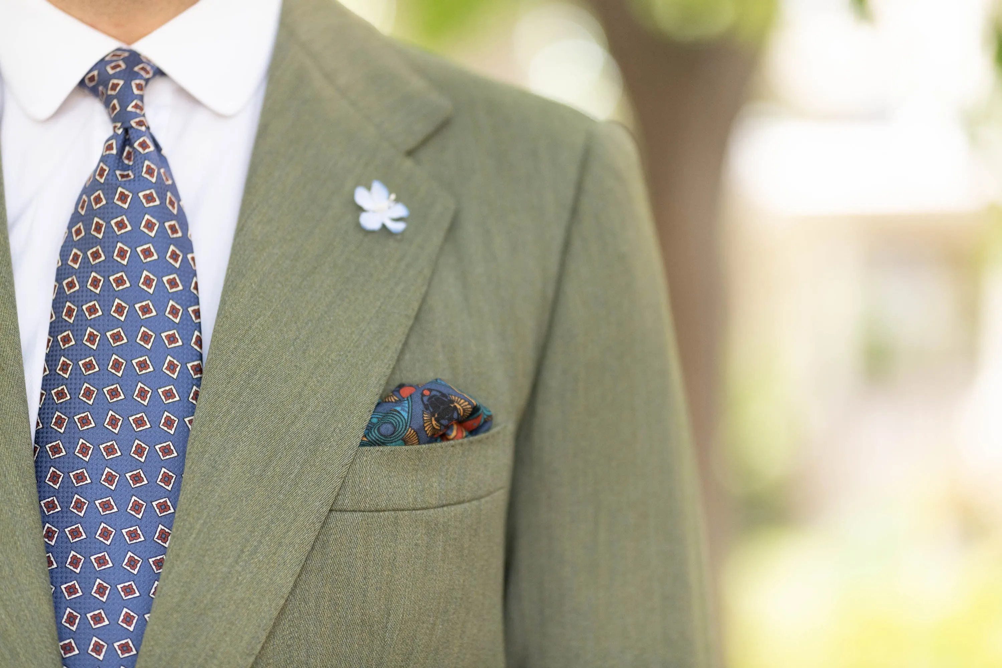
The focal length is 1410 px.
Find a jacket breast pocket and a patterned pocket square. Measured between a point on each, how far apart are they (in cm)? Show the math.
Jacket breast pocket: at (427, 473), depth ≈ 83.0 cm
Patterned pocket square: at (425, 415), depth ≈ 82.8 cm
Offset in the image plane ≈ 3.4 cm
Depth offset = 83.0 - 82.8 = 0.2 cm
Total distance = √(offset in the image plane² + depth offset²) = √(3.4² + 0.2²) = 3.4 cm
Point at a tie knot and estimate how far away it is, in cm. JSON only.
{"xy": [121, 87], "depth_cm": 85.2}
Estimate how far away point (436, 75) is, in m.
0.944
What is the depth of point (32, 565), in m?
0.769
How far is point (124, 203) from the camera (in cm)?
83.1
